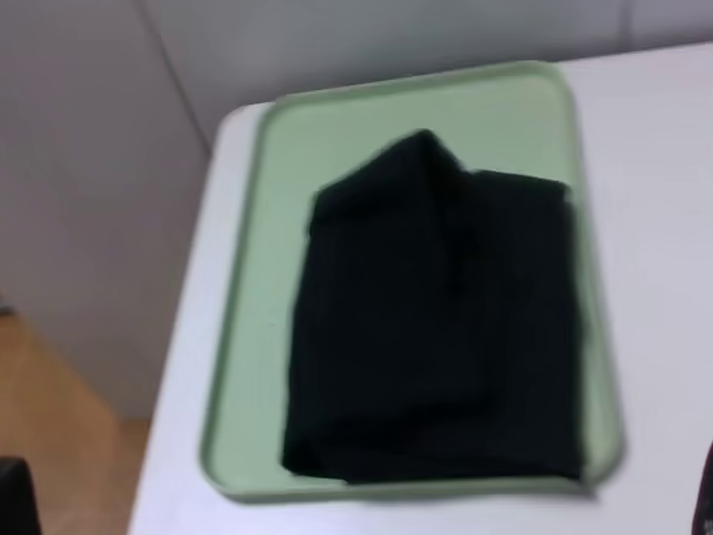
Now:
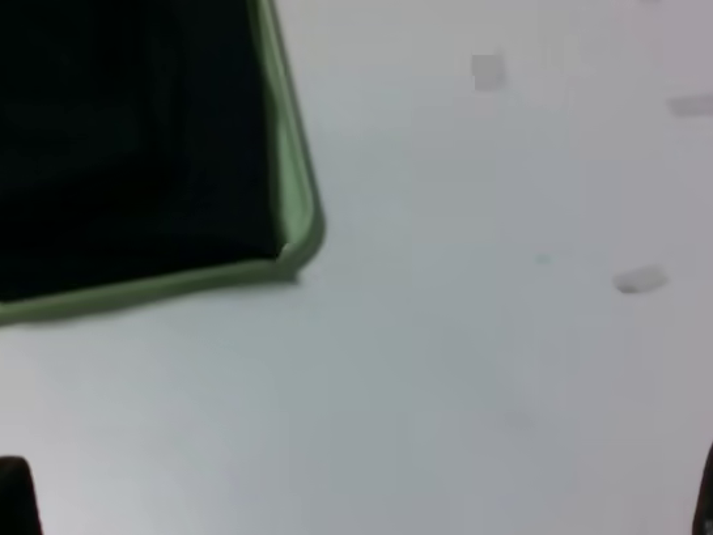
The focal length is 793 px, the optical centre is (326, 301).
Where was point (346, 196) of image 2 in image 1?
[648, 421]
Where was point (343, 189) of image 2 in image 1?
[646, 413]
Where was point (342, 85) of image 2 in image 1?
[649, 310]
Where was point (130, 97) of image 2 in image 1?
[463, 323]
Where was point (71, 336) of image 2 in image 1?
[396, 519]
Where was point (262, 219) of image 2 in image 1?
[570, 440]
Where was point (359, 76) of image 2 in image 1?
[666, 302]
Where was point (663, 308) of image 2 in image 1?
out of view
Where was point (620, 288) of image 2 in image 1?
out of view
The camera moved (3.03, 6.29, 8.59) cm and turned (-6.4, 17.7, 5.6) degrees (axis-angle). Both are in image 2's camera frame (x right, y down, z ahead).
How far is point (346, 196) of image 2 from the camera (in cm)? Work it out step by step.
In image 1: (648, 421)
Lens distortion: small
With the camera's turn undone = (648, 421) rotated by (6.4, -17.7, -5.6) degrees = (391, 308)
Disparity in y = 308 - 196 = 112 px
Pixels from centre = 308 - 301 = 7 px
Depth = (focal length * move down - pixels from centre * move ahead) / disparity = (793 * 6.29 - 7 * 8.59) / 112 = (4987.97 - 60.13) / 112 = 4927.84 / 112 = 44.0 cm
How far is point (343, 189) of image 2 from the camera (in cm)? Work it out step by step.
In image 1: (646, 413)
Lens distortion: small
With the camera's turn undone = (646, 413) rotated by (6.4, -17.7, -5.6) degrees = (388, 301)
Disparity in y = 301 - 189 = 112 px
Pixels from centre = 301 - 301 = 0 px
Depth = (focal length * move down - pixels from centre * move ahead) / disparity = (793 * 6.29 - 0 * 8.59) / 112 = (4987.97 - 0) / 112 = 4987.97 / 112 = 44.5 cm
